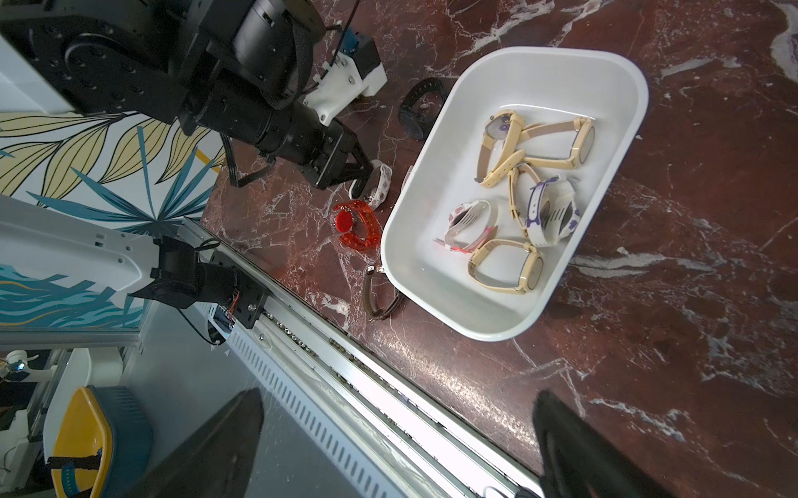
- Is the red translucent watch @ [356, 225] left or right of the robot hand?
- left
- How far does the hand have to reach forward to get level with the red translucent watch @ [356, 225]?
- 28.6 centimetres
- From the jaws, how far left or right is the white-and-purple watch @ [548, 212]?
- right: 14.0 centimetres
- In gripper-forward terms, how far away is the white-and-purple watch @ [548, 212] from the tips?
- 17.9 centimetres
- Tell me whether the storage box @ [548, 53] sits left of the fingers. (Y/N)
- N
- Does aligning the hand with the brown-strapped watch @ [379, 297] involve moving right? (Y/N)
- N
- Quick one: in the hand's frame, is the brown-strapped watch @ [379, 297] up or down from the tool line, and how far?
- down: 13.2 centimetres
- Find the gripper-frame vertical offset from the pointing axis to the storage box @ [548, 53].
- up: 11.9 centimetres
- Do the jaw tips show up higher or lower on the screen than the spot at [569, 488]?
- higher
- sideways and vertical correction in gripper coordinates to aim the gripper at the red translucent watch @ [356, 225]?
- left: 5.1 centimetres; down: 5.9 centimetres
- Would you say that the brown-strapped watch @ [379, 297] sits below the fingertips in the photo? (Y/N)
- N
